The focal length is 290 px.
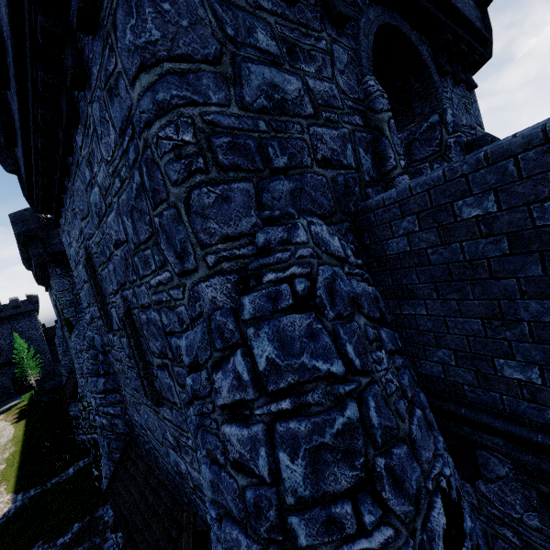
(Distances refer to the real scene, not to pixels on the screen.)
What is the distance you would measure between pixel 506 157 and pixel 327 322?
6.18 ft

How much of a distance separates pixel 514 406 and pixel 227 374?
2661 mm

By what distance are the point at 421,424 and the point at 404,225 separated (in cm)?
205

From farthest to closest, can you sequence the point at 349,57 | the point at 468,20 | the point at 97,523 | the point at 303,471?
the point at 97,523 > the point at 468,20 > the point at 349,57 > the point at 303,471

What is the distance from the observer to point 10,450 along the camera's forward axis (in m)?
26.9

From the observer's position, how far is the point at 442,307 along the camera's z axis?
3101 millimetres

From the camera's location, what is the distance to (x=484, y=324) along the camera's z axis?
2.75 meters

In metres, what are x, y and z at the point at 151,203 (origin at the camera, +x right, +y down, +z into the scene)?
(-1.39, -0.80, 3.31)

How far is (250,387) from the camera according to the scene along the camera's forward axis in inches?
93.7

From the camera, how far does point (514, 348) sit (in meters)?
2.57

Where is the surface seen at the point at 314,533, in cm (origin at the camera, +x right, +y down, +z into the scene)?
(30, 196, 222)

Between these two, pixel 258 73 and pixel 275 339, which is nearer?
pixel 275 339

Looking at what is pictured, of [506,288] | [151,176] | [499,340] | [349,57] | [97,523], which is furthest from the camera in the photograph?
[97,523]

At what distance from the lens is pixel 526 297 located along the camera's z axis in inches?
93.9

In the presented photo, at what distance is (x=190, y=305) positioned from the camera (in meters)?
3.21

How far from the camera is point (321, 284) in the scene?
8.73ft

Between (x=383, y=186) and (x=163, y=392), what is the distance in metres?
4.84

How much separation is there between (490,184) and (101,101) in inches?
174

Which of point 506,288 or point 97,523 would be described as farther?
point 97,523

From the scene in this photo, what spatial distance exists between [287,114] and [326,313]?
233cm

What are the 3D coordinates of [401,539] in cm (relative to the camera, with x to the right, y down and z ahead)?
(99, 207, 229)

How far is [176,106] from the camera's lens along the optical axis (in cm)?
264
